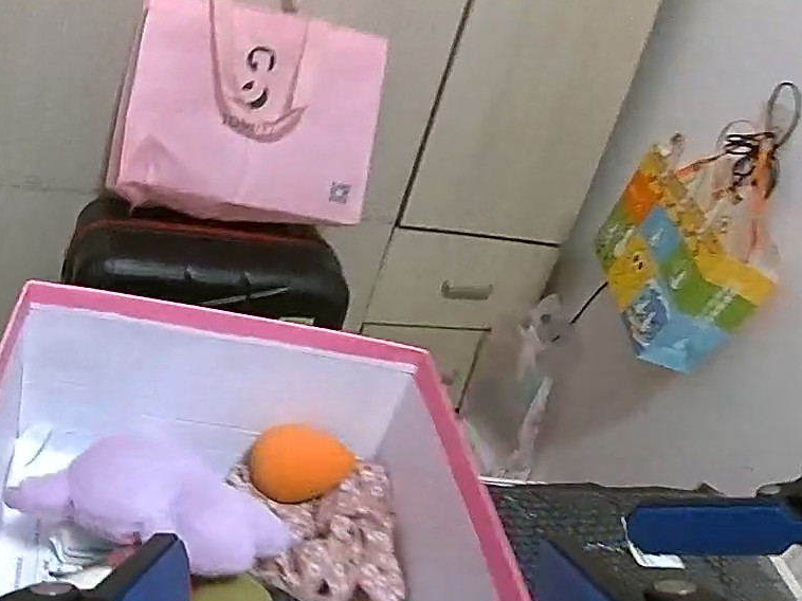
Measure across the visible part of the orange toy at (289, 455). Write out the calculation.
Physical size ≈ 4.5 cm
Edge pixels: (264, 430), (327, 493)
Apparent size = √((327 − 264)² + (493 − 430)²) = 89 px
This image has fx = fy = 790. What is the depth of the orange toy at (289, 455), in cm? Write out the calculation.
Distance = focal length × physical size / apparent size = 790 × 4.5 / 89 = 39.9 cm
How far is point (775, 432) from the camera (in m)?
0.93
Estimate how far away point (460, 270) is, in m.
1.35
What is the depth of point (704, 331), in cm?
99.1
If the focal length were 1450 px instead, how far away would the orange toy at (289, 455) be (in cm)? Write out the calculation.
Distance = focal length × physical size / apparent size = 1450 × 4.5 / 89 = 73.3 cm
